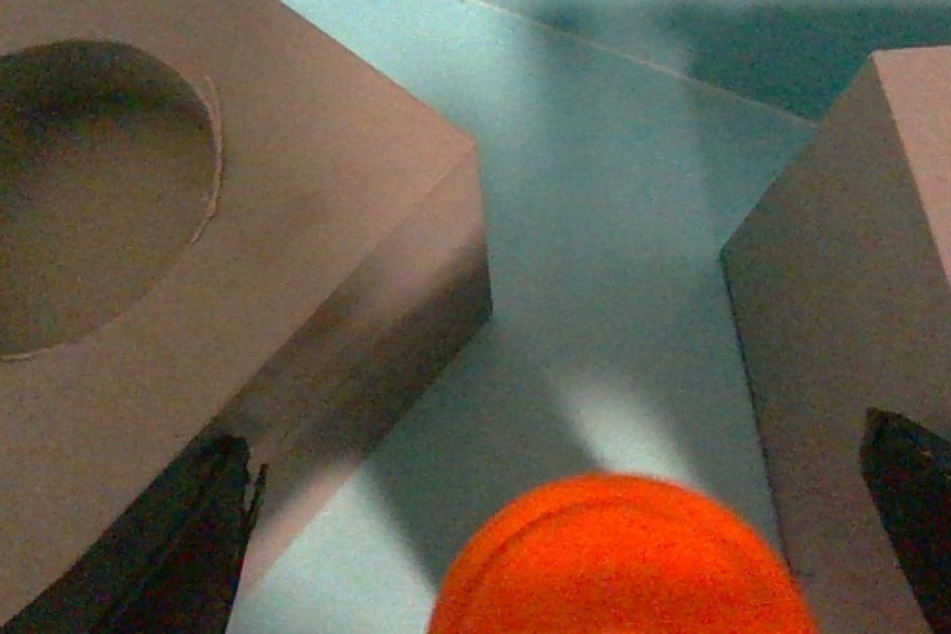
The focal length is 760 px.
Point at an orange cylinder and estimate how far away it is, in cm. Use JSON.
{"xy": [625, 617], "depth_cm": 8.2}
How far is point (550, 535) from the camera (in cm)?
8.6
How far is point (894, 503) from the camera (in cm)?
9.4
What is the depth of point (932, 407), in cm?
10.3
